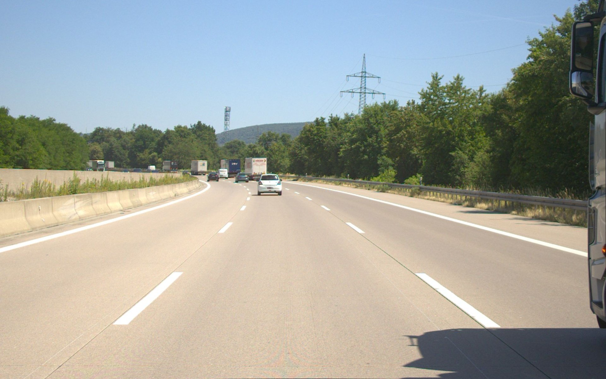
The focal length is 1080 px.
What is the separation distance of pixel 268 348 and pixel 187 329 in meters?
1.43

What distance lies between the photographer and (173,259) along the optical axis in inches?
770

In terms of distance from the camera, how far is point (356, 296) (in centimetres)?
1392

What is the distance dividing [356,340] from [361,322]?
123 centimetres

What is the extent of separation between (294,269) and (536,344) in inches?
323

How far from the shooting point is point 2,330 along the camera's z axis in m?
10.7

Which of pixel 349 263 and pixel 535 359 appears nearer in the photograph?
pixel 535 359

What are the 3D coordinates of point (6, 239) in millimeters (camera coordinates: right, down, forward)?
(-6915, 1247, 25369)

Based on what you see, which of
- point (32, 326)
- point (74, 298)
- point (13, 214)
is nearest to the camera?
point (32, 326)

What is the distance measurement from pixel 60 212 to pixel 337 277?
17645 millimetres

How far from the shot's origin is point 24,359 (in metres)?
8.94

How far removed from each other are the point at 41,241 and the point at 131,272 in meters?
8.38

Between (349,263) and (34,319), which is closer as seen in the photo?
(34,319)

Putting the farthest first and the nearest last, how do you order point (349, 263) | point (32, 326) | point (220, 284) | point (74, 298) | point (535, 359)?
point (349, 263) > point (220, 284) > point (74, 298) > point (32, 326) > point (535, 359)

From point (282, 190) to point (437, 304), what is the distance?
61373mm

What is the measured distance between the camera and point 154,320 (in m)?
11.5

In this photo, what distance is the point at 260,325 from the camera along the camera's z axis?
11.1 metres

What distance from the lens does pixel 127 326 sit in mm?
11086

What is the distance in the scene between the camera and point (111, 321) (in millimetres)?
11311

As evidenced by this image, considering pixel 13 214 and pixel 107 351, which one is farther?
pixel 13 214

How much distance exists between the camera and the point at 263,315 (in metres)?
12.0

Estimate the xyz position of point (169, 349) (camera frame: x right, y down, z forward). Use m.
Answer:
(-1.16, 1.44, 9.55)

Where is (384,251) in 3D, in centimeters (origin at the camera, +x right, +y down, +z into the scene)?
(170, 133, 2198)
